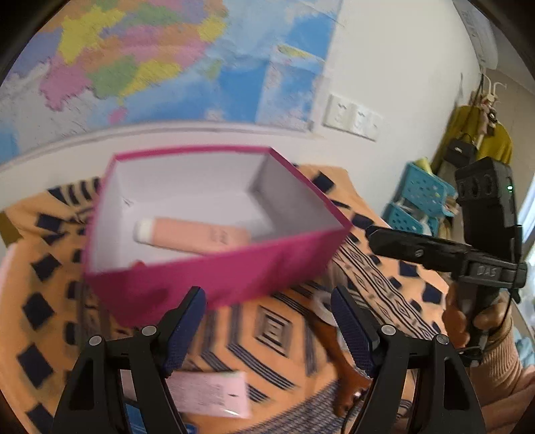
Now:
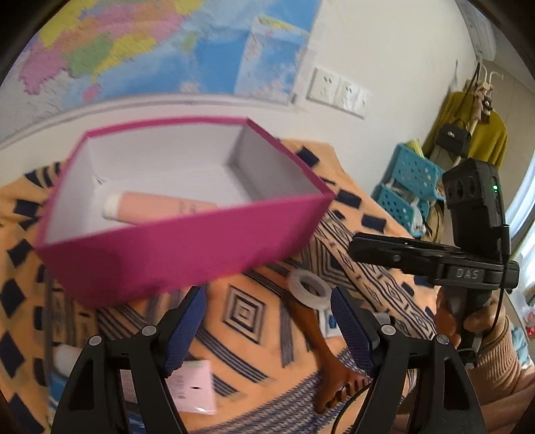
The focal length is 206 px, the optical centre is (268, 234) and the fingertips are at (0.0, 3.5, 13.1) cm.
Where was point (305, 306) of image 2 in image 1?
[325, 323]
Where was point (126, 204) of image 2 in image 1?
[160, 230]
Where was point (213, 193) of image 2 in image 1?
[239, 217]
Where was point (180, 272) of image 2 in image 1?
[215, 296]
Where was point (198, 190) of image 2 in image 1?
[225, 215]
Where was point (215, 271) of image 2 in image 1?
[246, 294]
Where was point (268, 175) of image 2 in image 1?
[289, 203]
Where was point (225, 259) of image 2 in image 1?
[255, 283]
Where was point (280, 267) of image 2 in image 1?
[303, 289]
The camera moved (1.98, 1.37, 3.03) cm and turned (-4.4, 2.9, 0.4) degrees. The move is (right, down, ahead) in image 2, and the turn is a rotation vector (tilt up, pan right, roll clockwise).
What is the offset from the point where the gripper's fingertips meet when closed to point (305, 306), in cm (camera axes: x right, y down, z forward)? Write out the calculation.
Match in image 1: (325, 323)
Lens distortion: small
With the camera's turn undone = (325, 323) rotated by (4.4, -2.9, -0.4) degrees = (313, 303)
Disparity in x = 313 - 305 = 8 px, too small to triangulate
Depth ≈ 21.5 cm
Right of the camera ≈ 4.0 cm
Down from the camera ≈ 7.9 cm
From the fingertips = (right, down, depth) - fingertips = (4.0, 7.9, 21.5) - (0.0, 3.5, 13.1) = (4.0, 4.4, 8.4) cm
Between the fingers? no
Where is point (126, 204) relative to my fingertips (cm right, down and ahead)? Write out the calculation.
Match in image 1: (160, 230)
Lens distortion: too large to triangulate
Depth ≈ 21.8 cm
Right of the camera ≈ -18.2 cm
Down from the camera ≈ -4.0 cm
From the fingertips = (right, down, depth) - fingertips = (-18.2, -4.0, 21.8) - (0.0, 3.5, 13.1) = (-18.2, -7.5, 8.7) cm
Between the fingers? no
